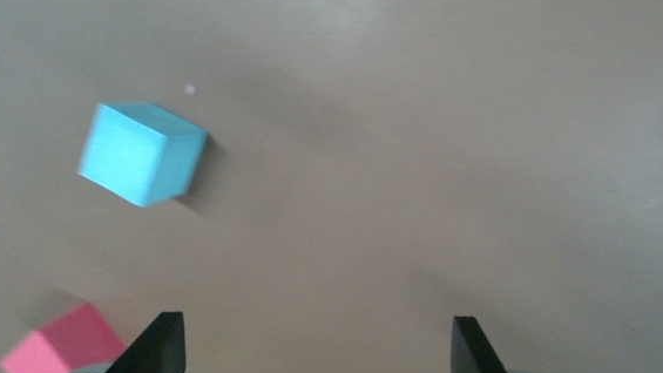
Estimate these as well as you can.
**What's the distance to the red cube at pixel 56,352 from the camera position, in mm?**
392 mm

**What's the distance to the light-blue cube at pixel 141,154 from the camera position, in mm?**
337 mm

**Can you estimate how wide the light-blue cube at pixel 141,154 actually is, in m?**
0.086 m

